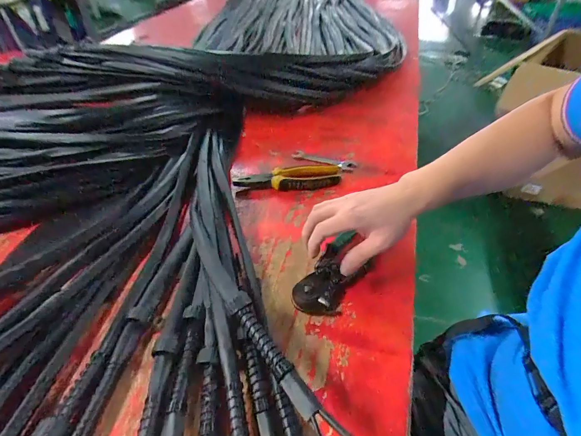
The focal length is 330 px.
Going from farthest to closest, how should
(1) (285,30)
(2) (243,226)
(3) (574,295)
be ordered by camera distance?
1. (1) (285,30)
2. (2) (243,226)
3. (3) (574,295)

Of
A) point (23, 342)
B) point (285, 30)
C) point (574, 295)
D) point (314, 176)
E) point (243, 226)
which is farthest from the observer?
point (285, 30)

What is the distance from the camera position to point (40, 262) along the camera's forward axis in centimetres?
49.0

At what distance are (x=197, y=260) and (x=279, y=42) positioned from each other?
112.7 cm

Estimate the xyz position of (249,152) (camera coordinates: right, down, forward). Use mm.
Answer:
(-91, -147, 738)

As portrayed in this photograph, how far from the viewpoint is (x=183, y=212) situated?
55.4 centimetres

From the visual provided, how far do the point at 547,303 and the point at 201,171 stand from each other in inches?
21.24

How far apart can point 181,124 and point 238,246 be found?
330 mm

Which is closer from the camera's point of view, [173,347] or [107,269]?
[173,347]

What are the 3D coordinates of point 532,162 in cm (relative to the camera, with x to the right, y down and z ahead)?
(32.6, -7.5, 44.7)

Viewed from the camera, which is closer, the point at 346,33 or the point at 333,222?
the point at 333,222

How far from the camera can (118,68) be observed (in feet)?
2.722

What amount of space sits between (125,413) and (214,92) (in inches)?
27.34

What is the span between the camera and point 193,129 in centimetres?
69.8

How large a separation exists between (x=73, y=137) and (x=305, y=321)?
56.4 centimetres

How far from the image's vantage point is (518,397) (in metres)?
0.365

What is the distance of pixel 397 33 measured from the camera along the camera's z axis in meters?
1.372

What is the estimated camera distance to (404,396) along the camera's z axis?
0.373 metres

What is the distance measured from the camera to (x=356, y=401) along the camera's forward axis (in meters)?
0.369

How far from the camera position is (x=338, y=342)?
41.3 cm

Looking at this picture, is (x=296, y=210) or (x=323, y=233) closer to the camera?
(x=323, y=233)

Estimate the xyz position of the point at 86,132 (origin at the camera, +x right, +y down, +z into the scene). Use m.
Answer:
(-0.406, -0.171, 0.662)

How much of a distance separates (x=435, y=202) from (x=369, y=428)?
28.8cm
